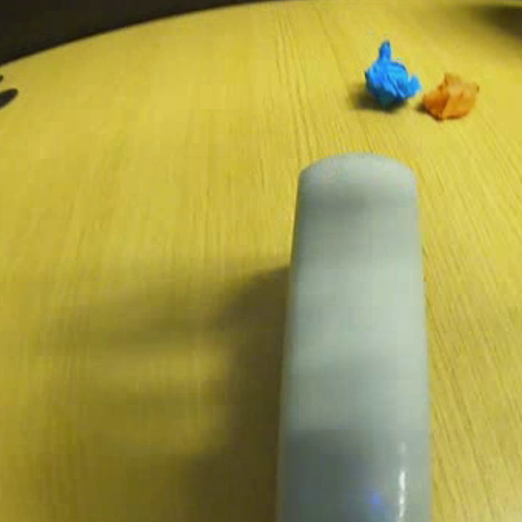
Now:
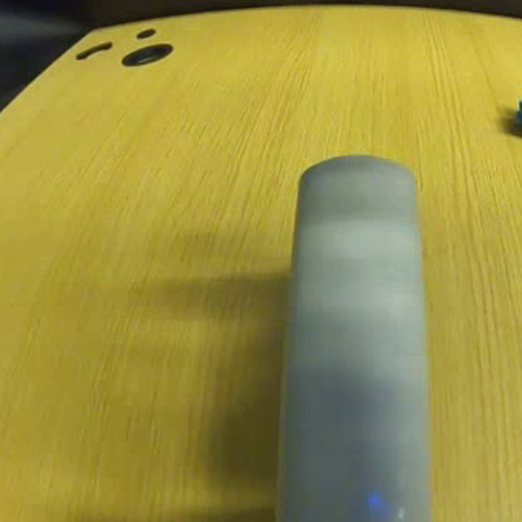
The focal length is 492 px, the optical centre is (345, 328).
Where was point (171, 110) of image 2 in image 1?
[29, 153]
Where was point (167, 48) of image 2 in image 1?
[13, 93]
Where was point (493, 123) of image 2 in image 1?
[342, 102]
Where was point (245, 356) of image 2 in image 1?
[94, 405]
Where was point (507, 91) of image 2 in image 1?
[357, 66]
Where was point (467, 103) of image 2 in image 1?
[314, 87]
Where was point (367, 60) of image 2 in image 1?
[206, 64]
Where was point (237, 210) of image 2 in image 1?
[75, 248]
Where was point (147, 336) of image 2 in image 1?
[3, 399]
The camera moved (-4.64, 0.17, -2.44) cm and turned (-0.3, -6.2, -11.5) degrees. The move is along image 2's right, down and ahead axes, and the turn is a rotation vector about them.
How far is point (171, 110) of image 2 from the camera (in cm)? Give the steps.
Match in image 1: (29, 153)
Lens distortion: too large to triangulate
Depth ≈ 34.7 cm
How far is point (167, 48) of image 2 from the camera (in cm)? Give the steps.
Match in image 1: (13, 93)
Lens distortion: too large to triangulate
Depth ≈ 41.7 cm
